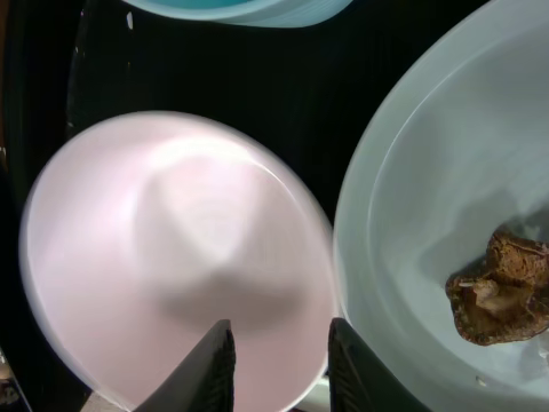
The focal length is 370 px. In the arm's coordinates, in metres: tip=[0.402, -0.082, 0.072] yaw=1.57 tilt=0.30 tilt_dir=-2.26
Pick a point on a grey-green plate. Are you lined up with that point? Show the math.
Grey-green plate: pixel (434, 172)
Where the gripper would land: (315, 255)
Error right in the picture ≈ 0.043 m
Error up in the picture ≈ 0.033 m
Picture right, in the arm's axes = (cos(yaw), sin(yaw)) = (cos(1.57), sin(1.57)) = (0.001, 1.000)
Picture up, in the arm's axes = (-sin(yaw), cos(yaw)) = (-1.000, 0.001)
Move = error right · picture right + error up · picture up = 0.043 · (0.001, 1.000) + 0.033 · (-1.000, 0.001) = (-0.033, 0.043) m
New position = tip + move = (0.402, -0.082) + (-0.033, 0.043) = (0.369, -0.039) m
Distance to move = √((-0.033)² + 0.043²) = 0.054 m
Lined up (within 0.02 m)? 0.054 ≥ 0.02, so no
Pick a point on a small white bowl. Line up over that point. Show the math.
Small white bowl: pixel (170, 252)
Where the gripper would land: (315, 255)
Error right in the picture ≈ -0.067 m
Error up in the picture ≈ -0.007 m
Picture right, in the arm's axes = (cos(yaw), sin(yaw)) = (cos(1.57), sin(1.57)) = (0.001, 1.000)
Picture up, in the arm's axes = (-sin(yaw), cos(yaw)) = (-1.000, 0.001)
Move = error right · picture right + error up · picture up = -0.067 · (0.001, 1.000) + (-0.007) · (-1.000, 0.001) = (0.007, -0.067) m
New position = tip + move = (0.402, -0.082) + (0.007, -0.067) = (0.409, -0.149) m
Distance to move = √(0.007² + (-0.067)²) = 0.067 m
Lined up before moving (within 0.02 m)? 0.067 ≥ 0.02, so no
